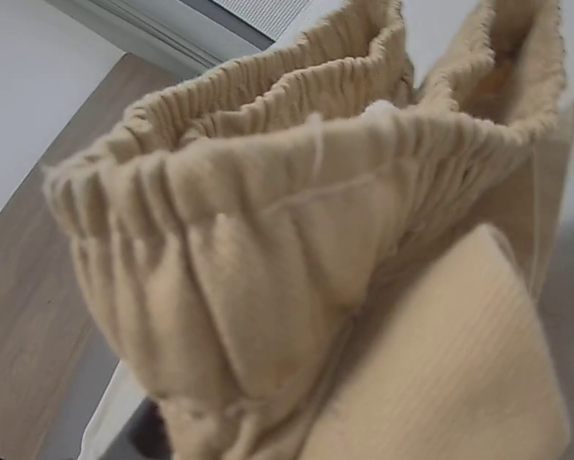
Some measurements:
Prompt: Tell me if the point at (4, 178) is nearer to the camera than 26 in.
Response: no

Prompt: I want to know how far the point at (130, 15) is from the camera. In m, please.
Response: I'd say 1.266 m.

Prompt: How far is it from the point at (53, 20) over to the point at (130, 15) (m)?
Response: Around 0.369 m.

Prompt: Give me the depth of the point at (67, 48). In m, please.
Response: Roughly 1.248 m.

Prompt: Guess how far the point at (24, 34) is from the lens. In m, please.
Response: Its depth is about 1.152 m.

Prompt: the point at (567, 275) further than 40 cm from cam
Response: no

